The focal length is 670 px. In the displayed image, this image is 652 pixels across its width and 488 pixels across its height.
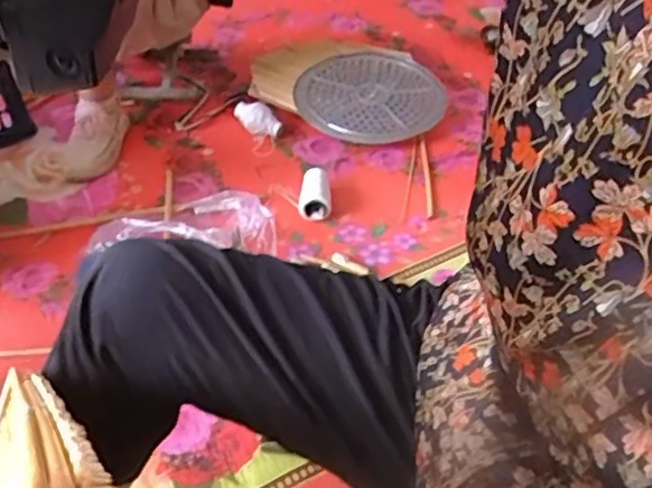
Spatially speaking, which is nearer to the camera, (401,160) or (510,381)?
(510,381)

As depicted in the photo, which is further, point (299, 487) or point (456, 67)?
point (456, 67)

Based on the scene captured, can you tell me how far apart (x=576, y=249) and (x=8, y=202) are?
1137 millimetres

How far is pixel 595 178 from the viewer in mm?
241

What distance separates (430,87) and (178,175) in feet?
1.990

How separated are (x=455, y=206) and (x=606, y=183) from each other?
0.959 meters

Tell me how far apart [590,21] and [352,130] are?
1151mm

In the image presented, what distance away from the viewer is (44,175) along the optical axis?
1.257 meters

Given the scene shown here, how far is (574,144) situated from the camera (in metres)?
0.244

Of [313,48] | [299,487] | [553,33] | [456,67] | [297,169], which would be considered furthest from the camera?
[313,48]

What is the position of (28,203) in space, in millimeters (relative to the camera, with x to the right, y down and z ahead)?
(-527, -72, 1188)

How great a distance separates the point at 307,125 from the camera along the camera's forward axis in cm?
141.3

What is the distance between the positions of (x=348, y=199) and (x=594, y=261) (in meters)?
0.971

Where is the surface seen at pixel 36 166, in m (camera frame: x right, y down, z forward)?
(-0.547, -0.147, 1.266)

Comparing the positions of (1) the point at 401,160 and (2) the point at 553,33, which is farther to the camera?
(1) the point at 401,160

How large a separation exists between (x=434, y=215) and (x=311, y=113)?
1.210ft

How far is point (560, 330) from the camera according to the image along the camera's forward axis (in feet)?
0.896

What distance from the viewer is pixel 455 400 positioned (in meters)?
0.380

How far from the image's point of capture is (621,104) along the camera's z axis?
0.735 ft

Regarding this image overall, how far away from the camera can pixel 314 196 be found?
3.787ft

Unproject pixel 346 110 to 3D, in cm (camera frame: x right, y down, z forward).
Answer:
(4.3, -27.9, 139.5)

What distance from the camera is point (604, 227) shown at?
25.0cm

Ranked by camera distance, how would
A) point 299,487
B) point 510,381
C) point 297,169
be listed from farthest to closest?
point 297,169 → point 299,487 → point 510,381
